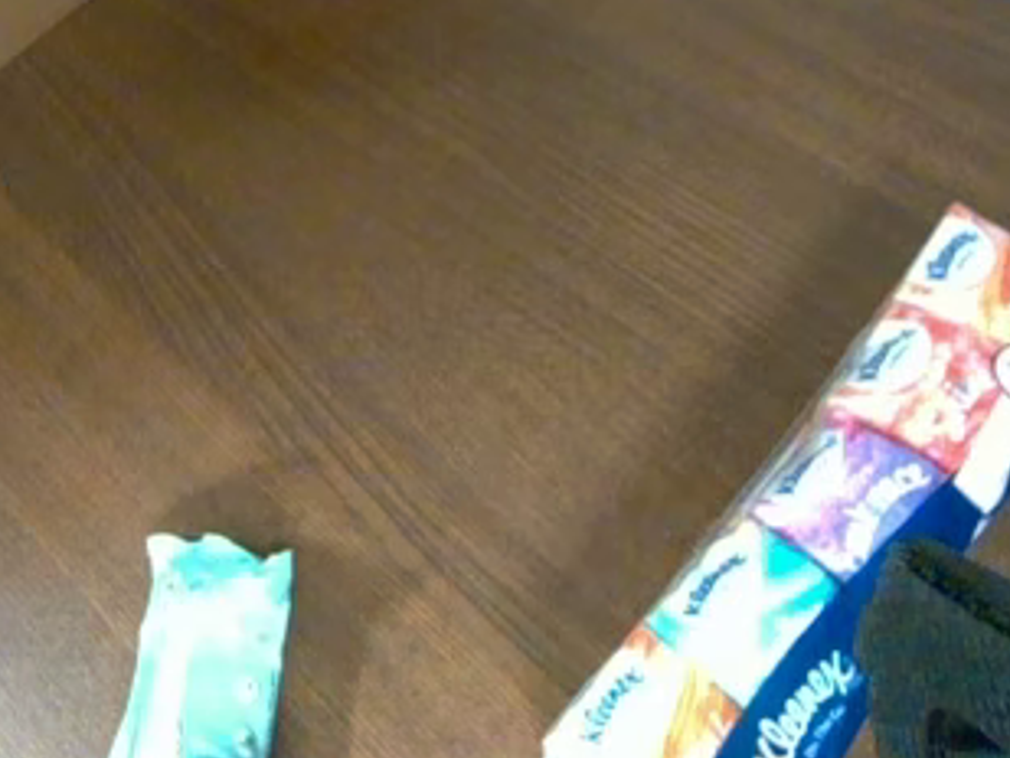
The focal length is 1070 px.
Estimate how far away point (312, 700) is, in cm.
41.2
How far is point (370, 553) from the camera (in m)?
0.440
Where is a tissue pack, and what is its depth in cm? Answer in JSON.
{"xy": [874, 521], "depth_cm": 35.6}
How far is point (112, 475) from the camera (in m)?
0.476
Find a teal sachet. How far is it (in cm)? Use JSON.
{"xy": [201, 681], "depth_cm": 38.4}
